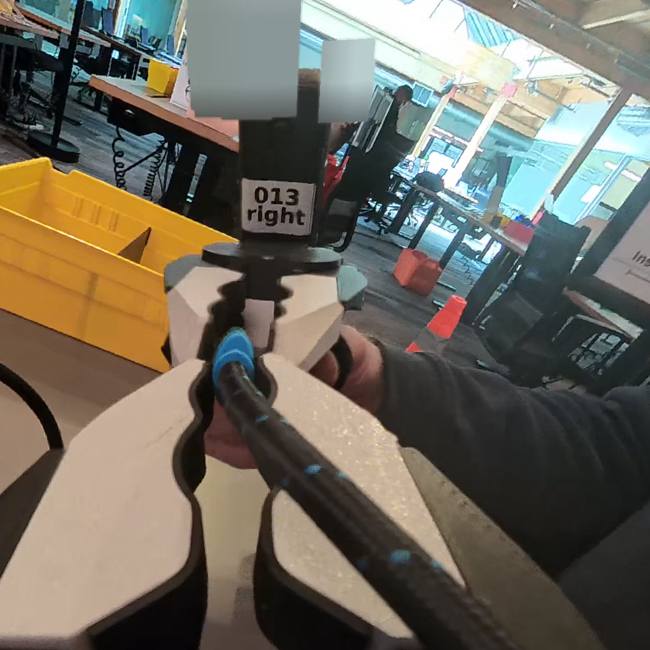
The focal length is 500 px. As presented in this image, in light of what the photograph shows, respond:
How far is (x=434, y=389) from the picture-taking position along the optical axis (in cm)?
34.2

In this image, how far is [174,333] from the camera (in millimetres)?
172

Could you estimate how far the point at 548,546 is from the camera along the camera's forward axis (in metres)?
0.360

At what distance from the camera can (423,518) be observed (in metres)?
0.079

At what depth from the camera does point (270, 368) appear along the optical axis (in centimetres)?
11.7

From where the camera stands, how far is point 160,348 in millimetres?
467

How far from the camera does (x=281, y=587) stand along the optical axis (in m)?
0.064
